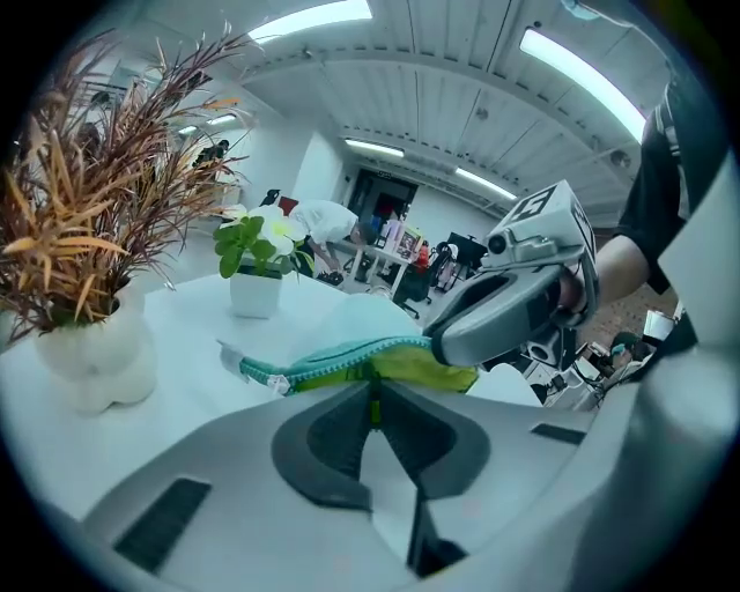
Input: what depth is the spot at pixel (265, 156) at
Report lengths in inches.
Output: 94.3 in
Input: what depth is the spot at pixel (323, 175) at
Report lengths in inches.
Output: 119.4 in
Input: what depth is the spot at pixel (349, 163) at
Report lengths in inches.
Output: 139.6 in
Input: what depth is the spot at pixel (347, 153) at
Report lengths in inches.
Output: 129.1 in
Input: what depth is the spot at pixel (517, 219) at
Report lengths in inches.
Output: 4.9 in
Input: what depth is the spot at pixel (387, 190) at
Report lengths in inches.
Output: 157.3 in
